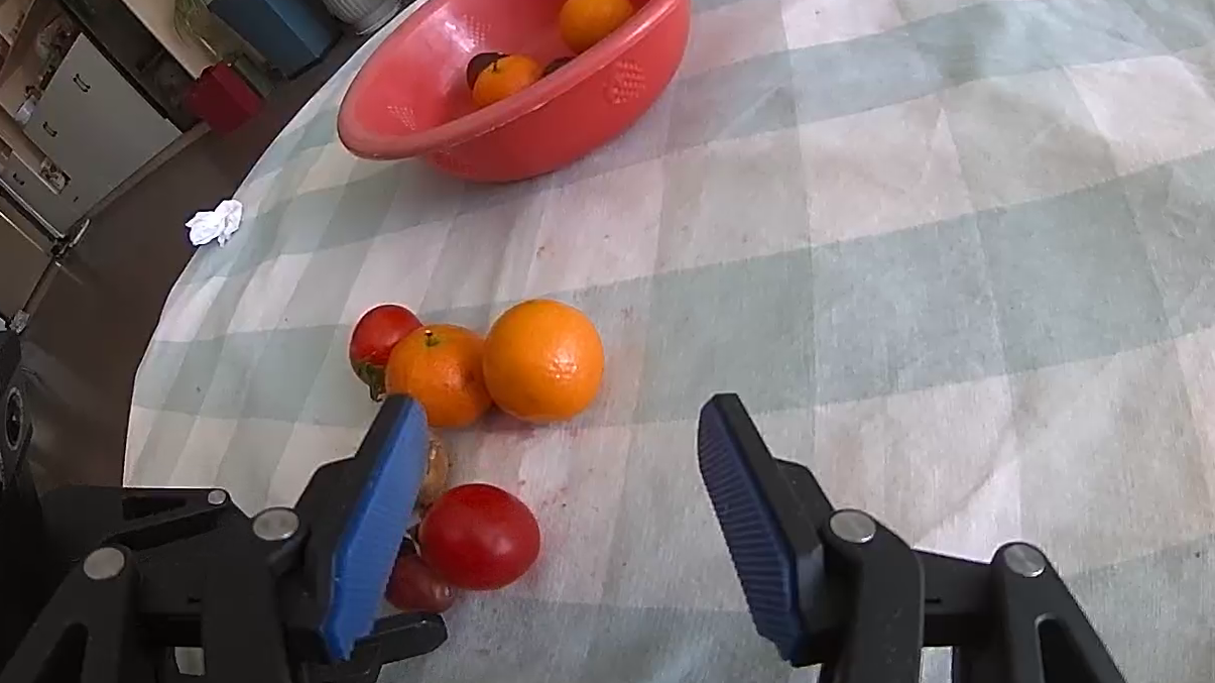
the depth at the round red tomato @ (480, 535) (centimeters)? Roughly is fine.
15
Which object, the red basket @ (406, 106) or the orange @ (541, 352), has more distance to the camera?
red basket
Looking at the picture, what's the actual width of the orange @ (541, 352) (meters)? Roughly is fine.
0.04
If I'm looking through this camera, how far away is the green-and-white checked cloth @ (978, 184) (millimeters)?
157
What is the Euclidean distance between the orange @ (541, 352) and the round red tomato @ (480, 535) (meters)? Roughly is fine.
0.05
